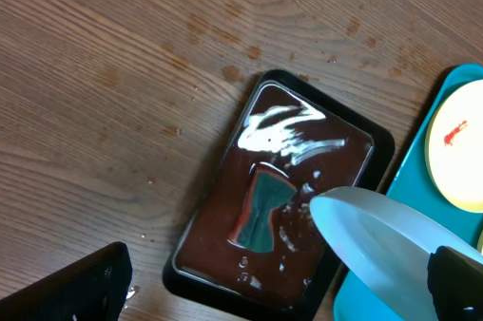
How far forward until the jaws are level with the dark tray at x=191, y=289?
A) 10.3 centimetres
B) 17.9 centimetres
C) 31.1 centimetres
B
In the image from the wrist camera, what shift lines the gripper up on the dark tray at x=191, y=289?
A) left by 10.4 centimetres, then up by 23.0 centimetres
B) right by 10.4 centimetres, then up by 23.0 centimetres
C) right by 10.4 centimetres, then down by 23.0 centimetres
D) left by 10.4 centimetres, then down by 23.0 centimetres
D
